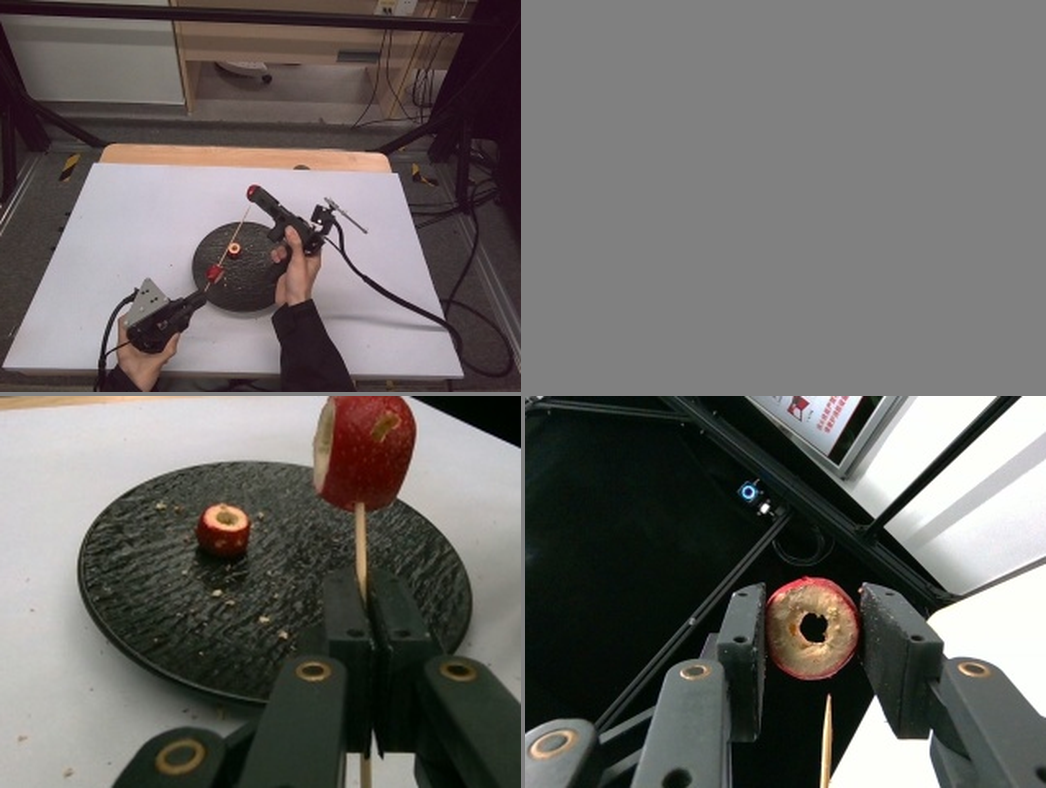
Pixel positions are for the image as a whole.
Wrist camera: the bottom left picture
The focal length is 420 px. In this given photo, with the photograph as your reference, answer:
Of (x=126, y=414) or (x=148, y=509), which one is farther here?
(x=126, y=414)

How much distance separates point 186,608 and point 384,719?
142 millimetres

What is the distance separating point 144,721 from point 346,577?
0.11 metres

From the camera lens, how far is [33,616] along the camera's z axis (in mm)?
214

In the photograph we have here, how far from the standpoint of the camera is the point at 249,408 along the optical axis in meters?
0.47

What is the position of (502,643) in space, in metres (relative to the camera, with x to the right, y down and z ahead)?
(0.136, 0.029, 0.221)

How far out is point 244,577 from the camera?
0.759 feet

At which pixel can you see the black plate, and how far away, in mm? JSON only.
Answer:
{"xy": [150, 610], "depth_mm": 199}

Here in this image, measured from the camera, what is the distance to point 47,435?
1.176 ft

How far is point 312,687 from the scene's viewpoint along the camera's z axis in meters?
0.07

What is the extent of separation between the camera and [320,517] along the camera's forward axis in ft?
0.93

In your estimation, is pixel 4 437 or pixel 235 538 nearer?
pixel 235 538

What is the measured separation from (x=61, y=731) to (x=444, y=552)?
217 mm

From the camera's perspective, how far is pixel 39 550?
251mm

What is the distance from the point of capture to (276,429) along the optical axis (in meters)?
0.43

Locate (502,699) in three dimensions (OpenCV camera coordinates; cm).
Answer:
(3.6, 1.6, 5.9)

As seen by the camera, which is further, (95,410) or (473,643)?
(95,410)

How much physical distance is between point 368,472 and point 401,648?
4.2cm
